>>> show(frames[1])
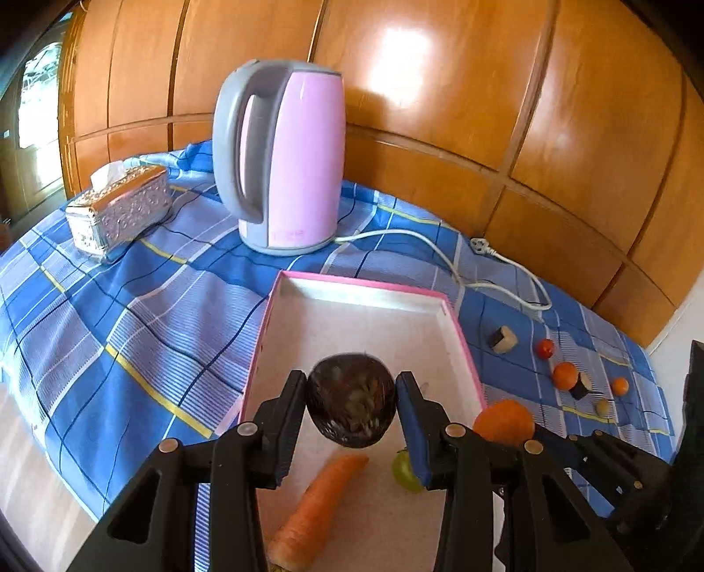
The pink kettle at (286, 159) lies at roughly 25.2 centimetres from the camera.
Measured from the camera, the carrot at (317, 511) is 12.4 centimetres away.
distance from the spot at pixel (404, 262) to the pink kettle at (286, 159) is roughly 19.7 centimetres
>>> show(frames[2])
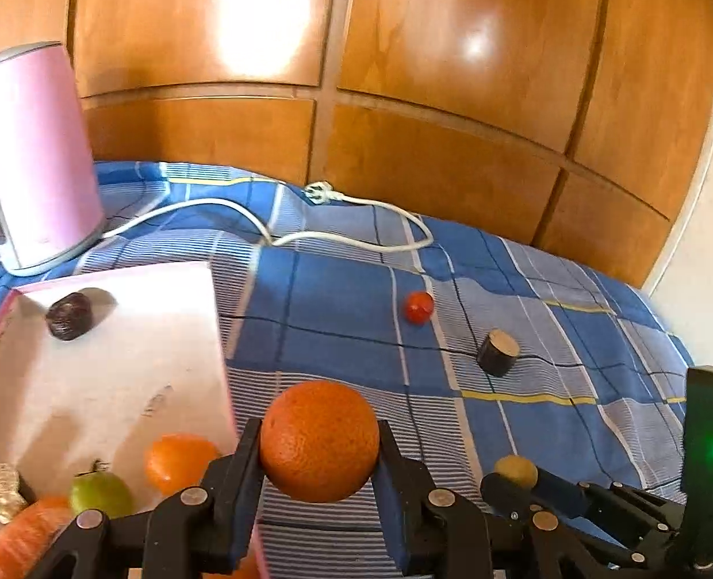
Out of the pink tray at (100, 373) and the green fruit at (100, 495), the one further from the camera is the pink tray.
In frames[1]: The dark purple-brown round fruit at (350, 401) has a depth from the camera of 10.3 centimetres.
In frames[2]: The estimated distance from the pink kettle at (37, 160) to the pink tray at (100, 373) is 21.9 centimetres.
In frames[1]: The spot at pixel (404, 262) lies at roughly 35.1 centimetres from the camera.
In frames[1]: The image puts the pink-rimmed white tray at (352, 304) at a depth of 29.0 centimetres.
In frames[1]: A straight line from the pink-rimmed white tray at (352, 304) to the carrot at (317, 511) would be 20.7 centimetres long.
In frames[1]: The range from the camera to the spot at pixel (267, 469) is 6.4 centimetres.
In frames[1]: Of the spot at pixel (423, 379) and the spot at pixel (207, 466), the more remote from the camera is the spot at pixel (423, 379).
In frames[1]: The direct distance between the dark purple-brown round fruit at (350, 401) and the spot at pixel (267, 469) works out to 4.7 centimetres.
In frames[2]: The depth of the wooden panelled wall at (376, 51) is 38.0 centimetres.
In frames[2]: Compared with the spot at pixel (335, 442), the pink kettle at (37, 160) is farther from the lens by 12.1 centimetres.
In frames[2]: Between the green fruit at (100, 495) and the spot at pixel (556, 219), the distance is 66.5 centimetres.
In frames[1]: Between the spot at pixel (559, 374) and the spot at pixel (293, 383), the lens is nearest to the spot at pixel (293, 383).
